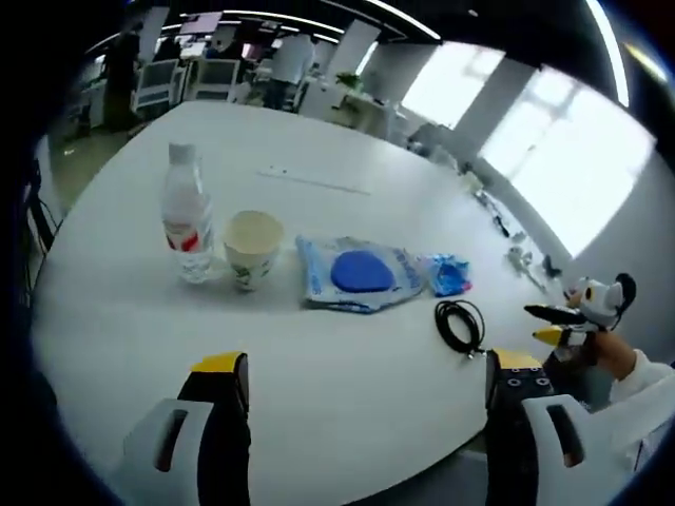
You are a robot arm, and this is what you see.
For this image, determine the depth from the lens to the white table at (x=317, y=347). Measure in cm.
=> 25.3 cm, roughly.
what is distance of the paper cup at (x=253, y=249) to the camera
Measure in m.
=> Roughly 0.210 m.
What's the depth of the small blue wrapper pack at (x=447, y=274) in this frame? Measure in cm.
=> 45.4 cm, roughly.
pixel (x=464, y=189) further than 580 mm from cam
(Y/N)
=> Y
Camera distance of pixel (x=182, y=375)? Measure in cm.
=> Maybe 15.6 cm.
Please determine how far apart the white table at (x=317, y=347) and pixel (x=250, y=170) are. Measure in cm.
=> Somewhere around 39.4 cm.
